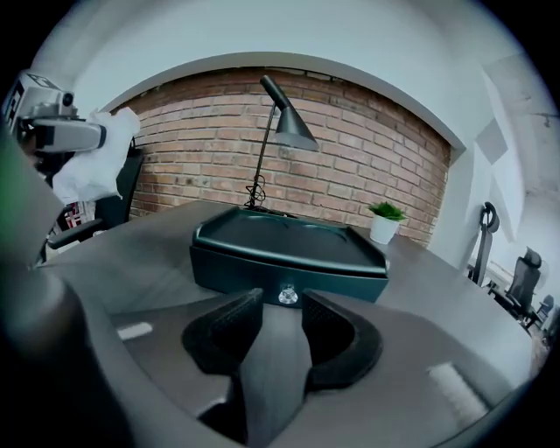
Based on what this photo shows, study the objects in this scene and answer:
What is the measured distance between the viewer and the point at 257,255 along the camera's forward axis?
138 millimetres

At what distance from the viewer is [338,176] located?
1.821ft

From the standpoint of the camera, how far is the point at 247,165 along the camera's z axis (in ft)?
1.844

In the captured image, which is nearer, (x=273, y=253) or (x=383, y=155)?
(x=273, y=253)

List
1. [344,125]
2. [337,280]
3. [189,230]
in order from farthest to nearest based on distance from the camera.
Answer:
[344,125]
[189,230]
[337,280]

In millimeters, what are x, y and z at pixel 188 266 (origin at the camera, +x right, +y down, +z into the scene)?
(-151, 68, 187)

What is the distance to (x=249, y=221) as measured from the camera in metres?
0.226

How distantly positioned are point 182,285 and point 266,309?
0.390 ft

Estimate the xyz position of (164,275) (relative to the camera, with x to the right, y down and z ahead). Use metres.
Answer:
(-0.175, 0.075, 0.154)

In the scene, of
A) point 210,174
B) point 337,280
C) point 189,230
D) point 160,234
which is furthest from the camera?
point 210,174

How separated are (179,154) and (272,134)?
1.630 feet

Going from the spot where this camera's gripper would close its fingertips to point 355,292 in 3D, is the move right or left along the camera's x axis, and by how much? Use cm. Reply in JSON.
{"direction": "right", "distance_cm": 9.8}

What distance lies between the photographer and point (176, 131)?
0.513 meters

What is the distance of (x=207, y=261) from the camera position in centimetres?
13.8

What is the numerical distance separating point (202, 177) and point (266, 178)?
32.7cm

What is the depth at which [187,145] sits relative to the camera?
0.538 m

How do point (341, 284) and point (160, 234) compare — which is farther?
point (160, 234)

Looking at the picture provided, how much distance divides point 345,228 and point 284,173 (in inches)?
15.76

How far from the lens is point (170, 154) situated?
0.551 metres

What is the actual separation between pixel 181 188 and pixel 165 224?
0.419 meters

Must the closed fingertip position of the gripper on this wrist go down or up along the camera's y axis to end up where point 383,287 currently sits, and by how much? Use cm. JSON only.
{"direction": "down", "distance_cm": 2.7}

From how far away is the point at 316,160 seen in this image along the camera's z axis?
54.0 centimetres

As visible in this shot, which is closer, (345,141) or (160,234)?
(160,234)

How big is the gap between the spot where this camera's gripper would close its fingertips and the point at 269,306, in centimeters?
6.6

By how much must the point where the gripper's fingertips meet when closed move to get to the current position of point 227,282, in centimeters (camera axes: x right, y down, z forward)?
(-5.7, 1.6, 4.1)

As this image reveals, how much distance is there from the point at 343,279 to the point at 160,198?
959mm

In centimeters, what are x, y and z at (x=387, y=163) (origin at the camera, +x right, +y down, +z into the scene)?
(52.2, -30.4, 51.5)
